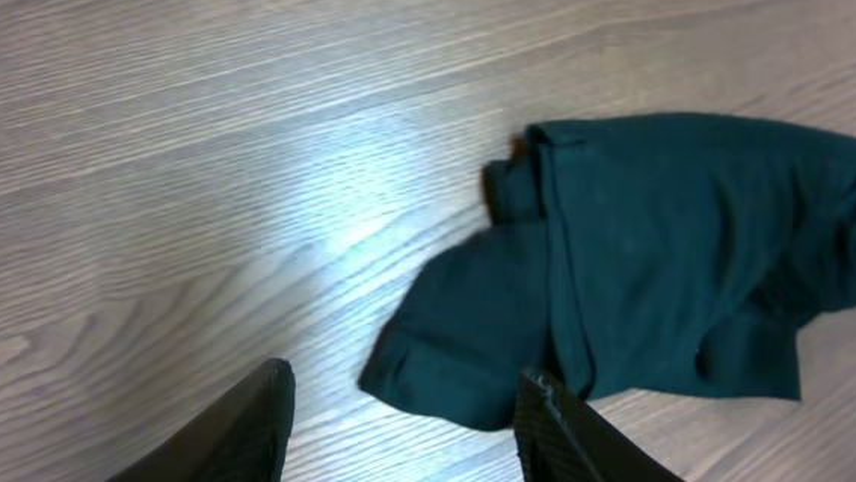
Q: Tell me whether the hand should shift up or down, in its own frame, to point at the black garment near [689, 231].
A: down
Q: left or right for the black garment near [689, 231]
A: right
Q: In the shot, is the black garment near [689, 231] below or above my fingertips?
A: above
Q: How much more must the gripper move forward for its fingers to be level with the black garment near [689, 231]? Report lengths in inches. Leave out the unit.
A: 10.9
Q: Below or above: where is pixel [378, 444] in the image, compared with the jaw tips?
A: below
